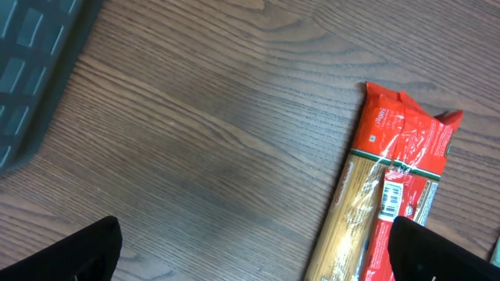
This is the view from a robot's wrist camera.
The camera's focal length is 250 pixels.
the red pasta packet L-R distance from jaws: 14.1 cm right
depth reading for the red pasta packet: 21.4 cm
